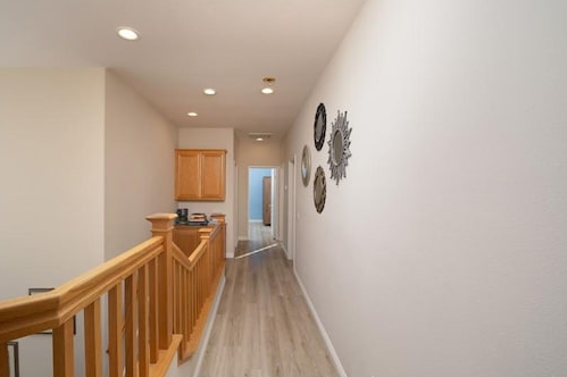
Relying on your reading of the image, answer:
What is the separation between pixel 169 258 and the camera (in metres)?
1.60

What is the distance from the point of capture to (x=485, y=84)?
827 millimetres

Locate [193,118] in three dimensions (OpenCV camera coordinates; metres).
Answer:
(-1.62, -1.25, 4.47)

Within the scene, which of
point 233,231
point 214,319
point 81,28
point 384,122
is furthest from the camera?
point 233,231

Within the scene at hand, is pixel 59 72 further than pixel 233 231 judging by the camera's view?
No

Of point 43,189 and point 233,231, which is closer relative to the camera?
point 43,189

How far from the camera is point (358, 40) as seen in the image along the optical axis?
1.77 m

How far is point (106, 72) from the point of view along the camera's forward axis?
2385mm

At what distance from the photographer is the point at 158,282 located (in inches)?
59.7

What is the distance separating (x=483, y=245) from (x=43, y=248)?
3.32 m

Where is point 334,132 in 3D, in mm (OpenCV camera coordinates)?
(416, -480, 2245)

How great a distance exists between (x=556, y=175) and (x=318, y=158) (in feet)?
7.10

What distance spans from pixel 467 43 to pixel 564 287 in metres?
0.74

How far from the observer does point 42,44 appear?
6.23ft

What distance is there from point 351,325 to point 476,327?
118 cm

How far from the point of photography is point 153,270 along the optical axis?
146 centimetres

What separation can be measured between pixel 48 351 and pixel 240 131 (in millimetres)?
4464

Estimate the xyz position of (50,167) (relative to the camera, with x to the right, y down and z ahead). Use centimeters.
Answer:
(-229, -21, 234)

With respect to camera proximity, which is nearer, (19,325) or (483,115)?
(19,325)

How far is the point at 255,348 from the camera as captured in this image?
2.48 meters

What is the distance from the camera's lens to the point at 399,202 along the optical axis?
4.35 feet

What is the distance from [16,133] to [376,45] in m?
3.23

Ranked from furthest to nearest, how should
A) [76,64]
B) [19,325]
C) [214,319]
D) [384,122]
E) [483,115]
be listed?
1. [214,319]
2. [76,64]
3. [384,122]
4. [483,115]
5. [19,325]
